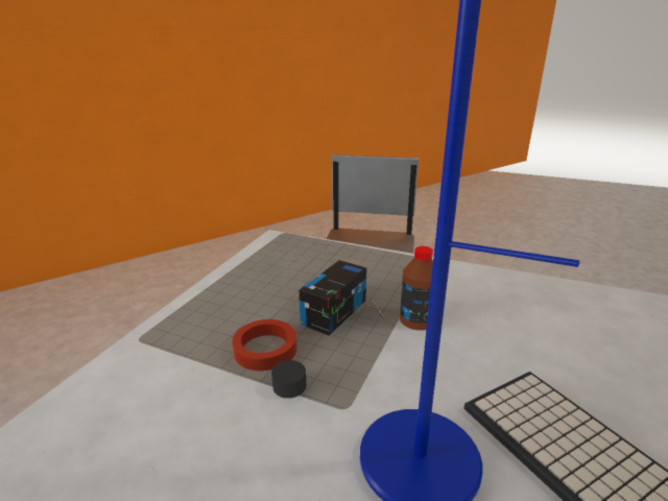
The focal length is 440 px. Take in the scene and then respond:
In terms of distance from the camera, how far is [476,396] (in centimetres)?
63.2

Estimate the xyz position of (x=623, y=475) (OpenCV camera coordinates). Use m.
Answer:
(0.326, 0.253, 0.499)

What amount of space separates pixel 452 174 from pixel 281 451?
0.397m

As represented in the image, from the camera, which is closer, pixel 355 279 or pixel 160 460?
pixel 160 460

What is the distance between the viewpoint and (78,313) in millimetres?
2460

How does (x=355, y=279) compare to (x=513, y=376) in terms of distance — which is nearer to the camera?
(x=513, y=376)

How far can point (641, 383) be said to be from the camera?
65.2 centimetres

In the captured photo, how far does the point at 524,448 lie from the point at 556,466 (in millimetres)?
38

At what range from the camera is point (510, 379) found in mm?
662

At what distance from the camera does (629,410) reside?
606mm

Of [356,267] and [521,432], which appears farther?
[356,267]

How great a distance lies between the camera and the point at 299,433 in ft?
1.888

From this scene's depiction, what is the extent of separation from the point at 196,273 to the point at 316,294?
228.5 centimetres

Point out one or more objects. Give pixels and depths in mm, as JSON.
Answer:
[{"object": "bottle", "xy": [416, 289], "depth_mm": 739}, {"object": "box", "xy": [332, 296], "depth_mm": 737}, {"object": "cap", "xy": [289, 379], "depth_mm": 626}]

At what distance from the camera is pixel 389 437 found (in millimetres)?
551

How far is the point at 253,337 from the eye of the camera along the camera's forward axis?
2.472 feet

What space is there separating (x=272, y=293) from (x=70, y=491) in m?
0.460

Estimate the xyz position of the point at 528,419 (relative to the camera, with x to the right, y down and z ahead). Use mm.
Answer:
(252, 218, 574)
